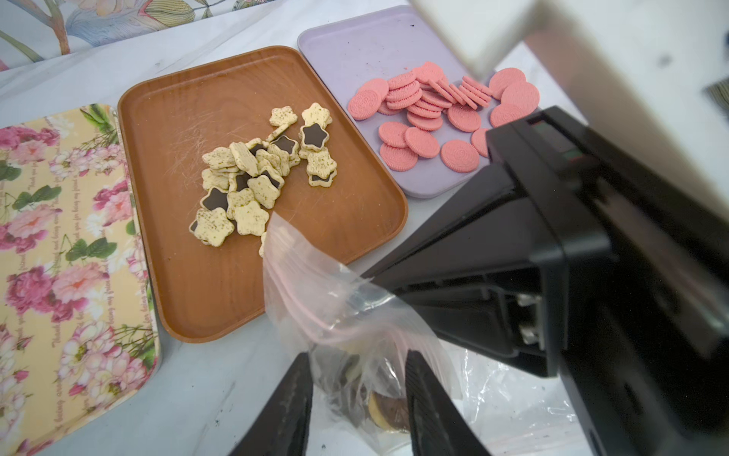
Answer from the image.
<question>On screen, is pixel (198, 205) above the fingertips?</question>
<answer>Yes</answer>
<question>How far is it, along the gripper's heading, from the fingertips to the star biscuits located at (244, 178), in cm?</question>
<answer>About 16.5 centimeters</answer>
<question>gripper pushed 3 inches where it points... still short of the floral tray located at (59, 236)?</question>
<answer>Yes</answer>
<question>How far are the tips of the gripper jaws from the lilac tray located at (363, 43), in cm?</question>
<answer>About 41.5 centimeters</answer>
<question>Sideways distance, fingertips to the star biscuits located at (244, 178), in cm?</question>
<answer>Left: 10.7 centimeters</answer>
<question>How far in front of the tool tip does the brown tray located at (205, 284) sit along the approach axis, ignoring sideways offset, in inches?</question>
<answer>About 4.1 inches</answer>
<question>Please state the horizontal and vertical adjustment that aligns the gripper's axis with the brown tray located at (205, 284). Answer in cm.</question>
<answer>Left: 12.8 centimeters, down: 5.0 centimeters</answer>
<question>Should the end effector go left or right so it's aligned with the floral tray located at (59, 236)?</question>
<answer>Left</answer>
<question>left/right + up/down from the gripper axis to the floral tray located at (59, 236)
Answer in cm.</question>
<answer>Left: 26.3 centimeters, down: 2.3 centimeters</answer>
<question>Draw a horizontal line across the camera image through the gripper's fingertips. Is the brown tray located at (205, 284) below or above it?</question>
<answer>Above</answer>
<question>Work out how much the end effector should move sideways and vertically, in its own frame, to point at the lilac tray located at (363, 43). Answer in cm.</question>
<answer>Right: 0.3 centimeters, up: 13.9 centimeters</answer>
